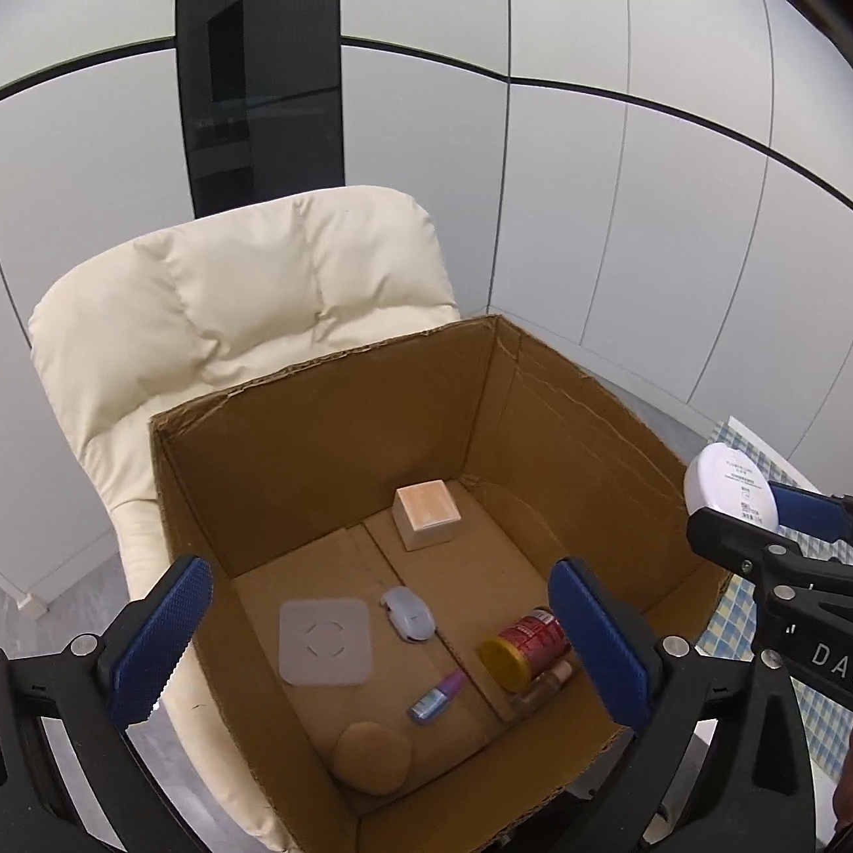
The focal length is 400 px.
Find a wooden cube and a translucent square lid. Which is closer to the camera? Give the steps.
Wooden cube: at (426, 514), depth ≈ 38.1 cm
Translucent square lid: at (324, 642), depth ≈ 30.8 cm
Comparison: 30.8 < 38.1
Answer: translucent square lid
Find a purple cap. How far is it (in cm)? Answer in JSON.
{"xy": [453, 682], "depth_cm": 29.3}
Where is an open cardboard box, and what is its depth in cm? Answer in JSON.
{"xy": [316, 473], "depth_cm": 33.6}
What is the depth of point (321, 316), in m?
0.482
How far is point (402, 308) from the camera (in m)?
0.490
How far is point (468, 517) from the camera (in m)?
0.437
